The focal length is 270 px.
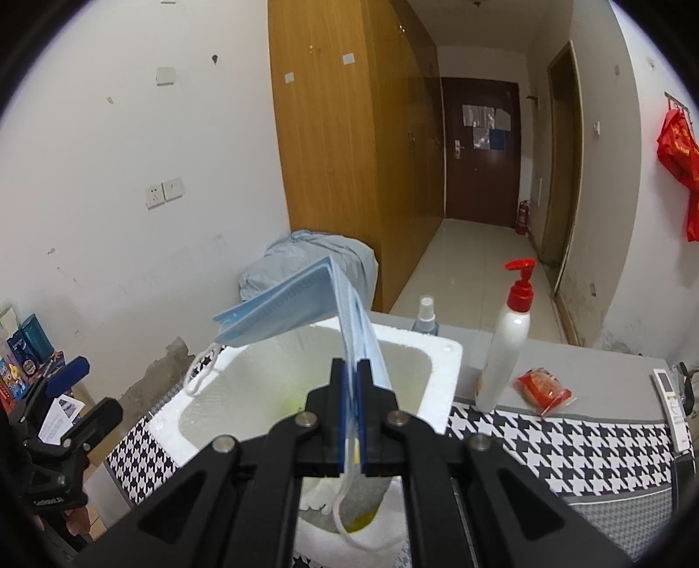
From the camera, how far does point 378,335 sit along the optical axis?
20.7cm

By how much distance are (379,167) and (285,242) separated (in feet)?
2.257

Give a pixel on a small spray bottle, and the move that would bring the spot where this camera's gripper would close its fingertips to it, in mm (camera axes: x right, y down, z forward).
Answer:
[425, 319], offset (88, -10, 180)

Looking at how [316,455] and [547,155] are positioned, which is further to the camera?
[547,155]

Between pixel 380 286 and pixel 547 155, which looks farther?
pixel 547 155

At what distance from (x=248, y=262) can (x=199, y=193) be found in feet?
1.545

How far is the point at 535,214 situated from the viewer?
7.979 ft

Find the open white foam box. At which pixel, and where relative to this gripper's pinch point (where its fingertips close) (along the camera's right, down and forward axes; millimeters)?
(446,363), offset (66, 9, 45)

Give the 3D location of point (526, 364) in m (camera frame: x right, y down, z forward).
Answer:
(0.276, 0.105, 0.344)

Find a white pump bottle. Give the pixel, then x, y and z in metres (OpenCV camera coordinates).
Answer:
[507, 350], at (0.162, 0.054, 0.239)

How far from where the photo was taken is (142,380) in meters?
0.834

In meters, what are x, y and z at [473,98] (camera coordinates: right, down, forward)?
(1.564, -2.513, 2.423)

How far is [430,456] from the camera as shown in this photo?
0.198 ft

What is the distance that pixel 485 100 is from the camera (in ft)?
7.736

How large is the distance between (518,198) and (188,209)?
3585mm

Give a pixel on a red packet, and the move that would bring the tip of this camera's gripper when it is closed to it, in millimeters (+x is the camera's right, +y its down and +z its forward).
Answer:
(542, 389), offset (258, 88, 148)

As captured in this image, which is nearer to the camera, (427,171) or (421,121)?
(421,121)

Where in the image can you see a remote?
(671, 393)

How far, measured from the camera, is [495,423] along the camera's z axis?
0.904 ft

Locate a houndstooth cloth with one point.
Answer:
[568, 437]

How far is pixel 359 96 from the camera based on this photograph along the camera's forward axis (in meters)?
0.996

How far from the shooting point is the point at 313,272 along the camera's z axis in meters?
0.142

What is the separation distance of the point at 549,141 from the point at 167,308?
10.487 ft
